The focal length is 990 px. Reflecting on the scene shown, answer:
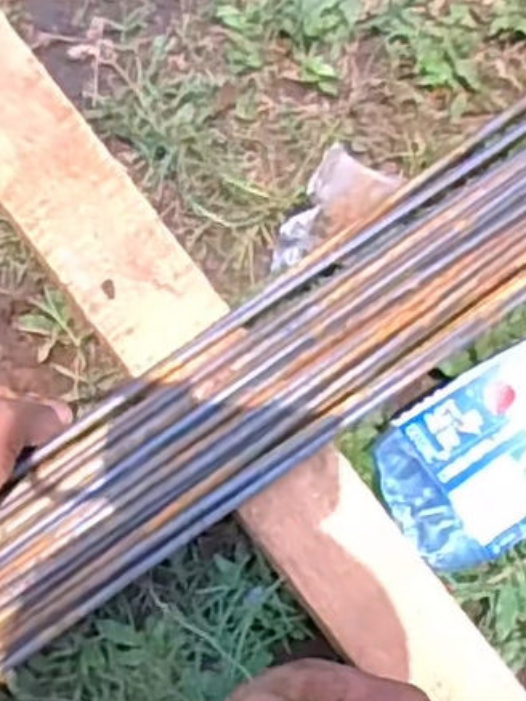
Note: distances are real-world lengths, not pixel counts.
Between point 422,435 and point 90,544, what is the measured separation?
0.531 feet

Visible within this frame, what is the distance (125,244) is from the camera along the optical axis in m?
0.464

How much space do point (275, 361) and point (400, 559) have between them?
10.5 centimetres

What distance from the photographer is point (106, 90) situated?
0.514m

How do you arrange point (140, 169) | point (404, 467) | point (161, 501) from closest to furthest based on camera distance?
1. point (161, 501)
2. point (404, 467)
3. point (140, 169)

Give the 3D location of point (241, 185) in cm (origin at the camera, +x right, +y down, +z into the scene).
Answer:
(-1.0, -8.0, 50.3)

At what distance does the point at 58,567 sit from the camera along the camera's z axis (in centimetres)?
40.6

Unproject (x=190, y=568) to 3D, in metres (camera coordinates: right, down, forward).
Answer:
(-0.035, 0.103, 0.462)

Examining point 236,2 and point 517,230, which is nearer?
point 517,230

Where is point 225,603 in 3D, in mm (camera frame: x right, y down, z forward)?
(-18, 119, 456)

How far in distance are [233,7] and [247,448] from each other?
238mm

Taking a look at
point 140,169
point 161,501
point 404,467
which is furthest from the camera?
point 140,169

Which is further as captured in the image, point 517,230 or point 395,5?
point 395,5

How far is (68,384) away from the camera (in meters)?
0.478

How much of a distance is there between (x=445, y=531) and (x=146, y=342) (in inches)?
6.35

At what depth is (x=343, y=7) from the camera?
53.3 cm

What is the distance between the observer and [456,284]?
44.4 cm

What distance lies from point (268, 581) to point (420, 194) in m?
0.195

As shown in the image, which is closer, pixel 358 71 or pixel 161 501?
pixel 161 501

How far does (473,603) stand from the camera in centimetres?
47.5

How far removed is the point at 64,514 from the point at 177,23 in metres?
0.260

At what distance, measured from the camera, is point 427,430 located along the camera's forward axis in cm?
46.3

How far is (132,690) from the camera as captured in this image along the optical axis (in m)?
0.446
